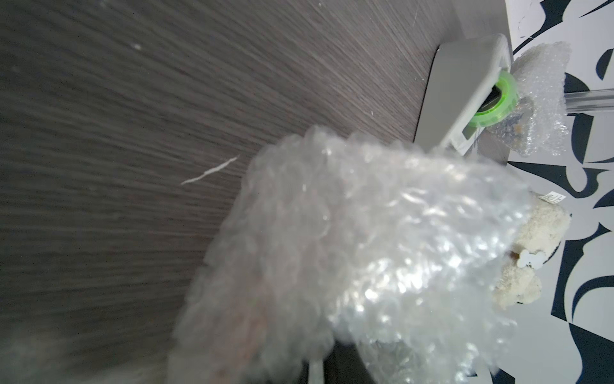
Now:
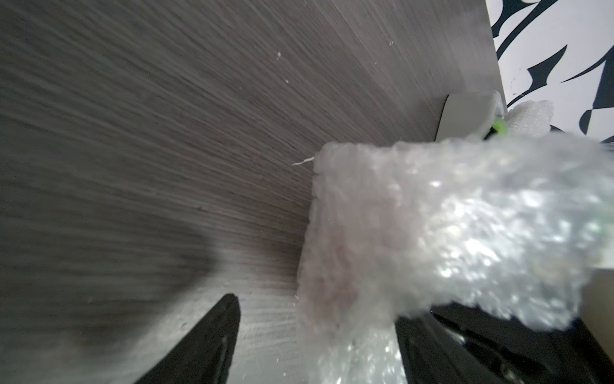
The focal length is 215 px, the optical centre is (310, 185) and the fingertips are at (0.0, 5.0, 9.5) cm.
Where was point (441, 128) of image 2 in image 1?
[429, 93]
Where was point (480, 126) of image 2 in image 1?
[479, 85]
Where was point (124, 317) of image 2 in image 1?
out of view
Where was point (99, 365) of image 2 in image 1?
out of view
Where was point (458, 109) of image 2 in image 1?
[451, 64]
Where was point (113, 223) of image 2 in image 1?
out of view
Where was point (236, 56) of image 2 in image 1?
out of view
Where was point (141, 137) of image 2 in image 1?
out of view
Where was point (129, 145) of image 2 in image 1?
out of view
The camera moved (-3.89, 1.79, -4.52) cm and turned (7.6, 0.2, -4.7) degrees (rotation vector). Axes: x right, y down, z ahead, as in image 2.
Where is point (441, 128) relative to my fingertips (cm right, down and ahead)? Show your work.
Match in image 1: (429, 93)
Lens distortion: small
With the camera's turn undone = (429, 93) rotated by (-7.6, -0.2, 4.7) degrees = (429, 135)
Shift in x = 429 - 441 = -12 px
Pixels from centre = 429 - 310 = 119 px
Depth = (focal length · move right - pixels from centre · move ahead) / shift = (215 · (-3.89) - 119 · (-4.52)) / (-12) = (-836.35 - (-537.88)) / (-12) = -298.47 / (-12) = 24.9 cm
Right of the camera ≈ 15.2 cm
Down from the camera ≈ -6.2 cm
From the fingertips = (right, down, depth) - fingertips = (15.2, -6.2, 24.9) - (0.0, 5.0, 9.5) = (15.2, -11.2, 15.4) cm
Would the fingertips close on that exact spot? no
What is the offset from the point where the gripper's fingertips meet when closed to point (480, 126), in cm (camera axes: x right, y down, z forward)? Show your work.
Match in image 1: (479, 85)
Lens distortion: small
With the camera's turn undone = (479, 85) rotated by (-7.6, -0.2, 4.7) degrees = (476, 131)
Shift in y = 131 - 126 = 5 px, too small to triangulate
Depth ≈ 22.3 cm
Right of the camera ≈ 17.6 cm
Down from the camera ≈ -5.8 cm
From the fingertips = (right, down, depth) - fingertips = (17.6, -5.8, 22.3) - (0.0, 5.0, 9.5) = (17.6, -10.8, 12.8) cm
Would the fingertips close on that exact spot? no
